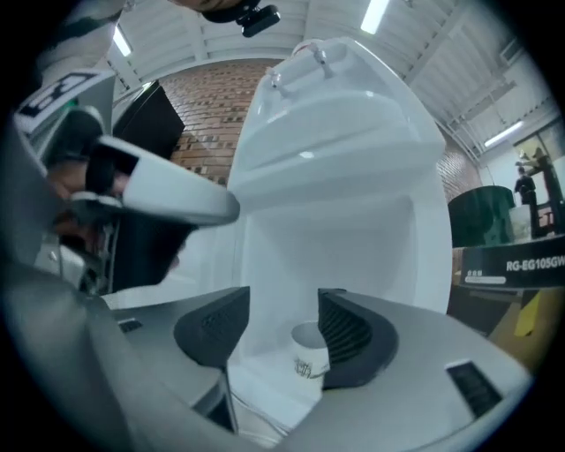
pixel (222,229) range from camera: 23.3 centimetres
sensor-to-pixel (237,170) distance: 21.6 centimetres
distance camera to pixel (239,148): 23.3 centimetres
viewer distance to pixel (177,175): 6.9 centimetres
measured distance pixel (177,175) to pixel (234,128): 89.8 centimetres
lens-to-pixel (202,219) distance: 8.6 centimetres
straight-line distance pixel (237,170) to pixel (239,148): 5.6 centimetres
